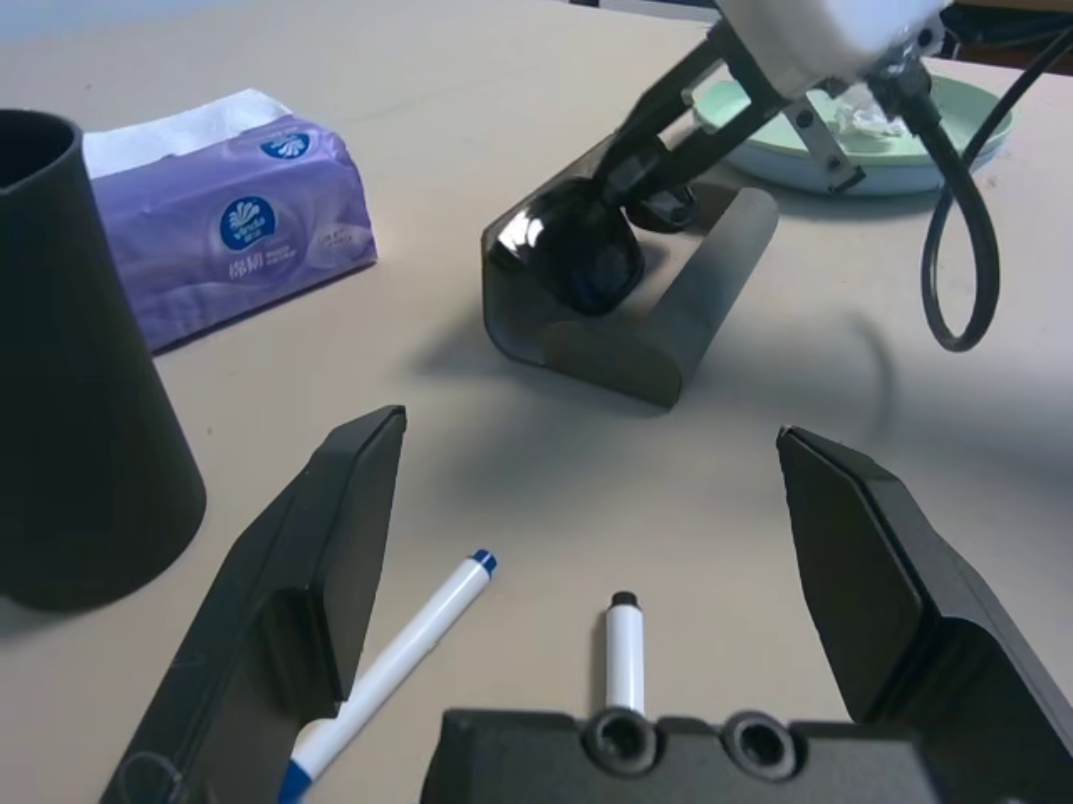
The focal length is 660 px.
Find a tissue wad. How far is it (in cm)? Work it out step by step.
Location: (222, 230)
Edges: (213, 146), (265, 303)
Span in the image = sqrt((265 - 213)^2 + (303 - 146)^2) = 165 px
Physical span: about 7.3 cm
Distance from the camera = focal length * physical span / span in the image = 660 * 7.3 / 165 = 29.2 cm
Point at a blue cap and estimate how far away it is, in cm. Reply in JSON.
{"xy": [482, 556], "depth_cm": 20.1}
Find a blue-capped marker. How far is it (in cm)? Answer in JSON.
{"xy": [326, 741], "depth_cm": 15.9}
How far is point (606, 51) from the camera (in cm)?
66.5
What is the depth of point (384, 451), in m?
0.113
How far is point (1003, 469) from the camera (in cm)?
23.1
